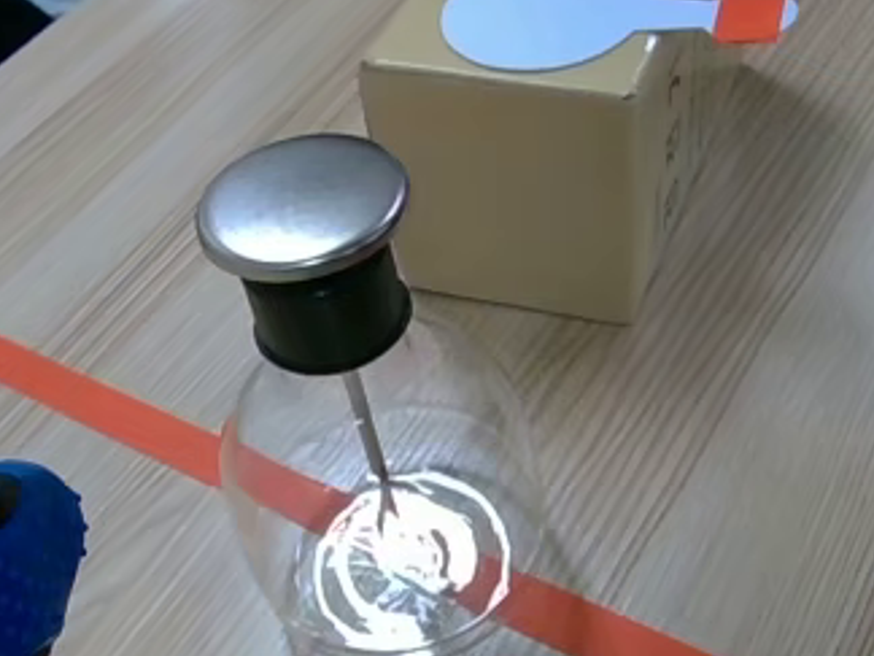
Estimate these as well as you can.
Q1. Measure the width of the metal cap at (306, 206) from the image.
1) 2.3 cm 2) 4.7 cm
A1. 2

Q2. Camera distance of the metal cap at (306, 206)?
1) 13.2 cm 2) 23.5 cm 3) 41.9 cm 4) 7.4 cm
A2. 2

